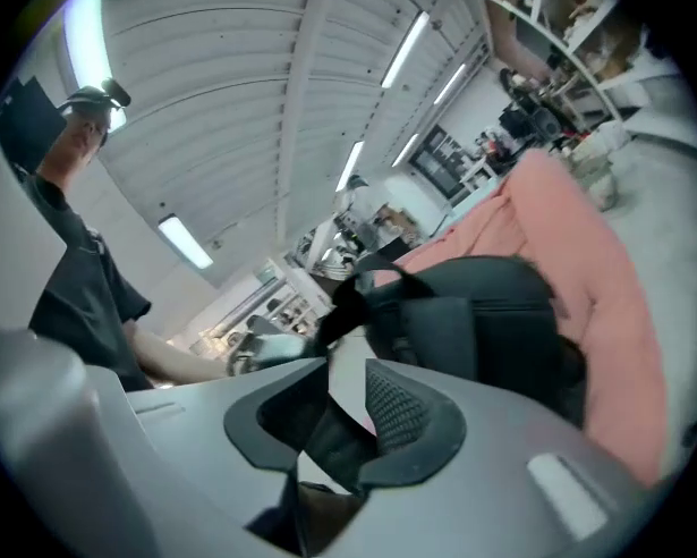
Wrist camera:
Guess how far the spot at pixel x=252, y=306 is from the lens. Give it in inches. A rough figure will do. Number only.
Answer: 133
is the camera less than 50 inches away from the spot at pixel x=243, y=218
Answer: Nope
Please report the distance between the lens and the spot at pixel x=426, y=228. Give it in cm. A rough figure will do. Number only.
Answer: 479
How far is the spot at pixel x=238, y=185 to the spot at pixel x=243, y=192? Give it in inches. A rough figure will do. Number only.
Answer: 7
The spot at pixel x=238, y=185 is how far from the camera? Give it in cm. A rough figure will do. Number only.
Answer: 201
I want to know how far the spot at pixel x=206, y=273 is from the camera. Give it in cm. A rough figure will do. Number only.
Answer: 272
